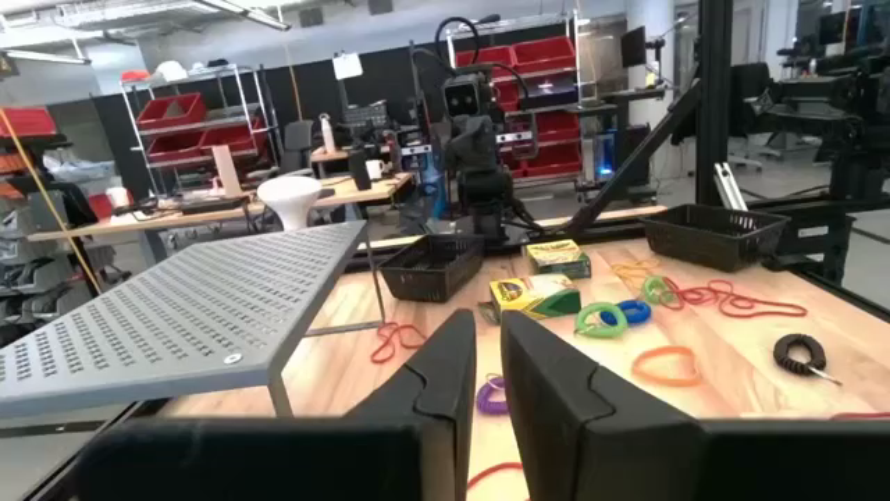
What's the hand-relative offset to the purple coil at column 492, row 408? In centimeters, please. Count left and down and forward as positive.
=> -2.7, 20.3, 22.4
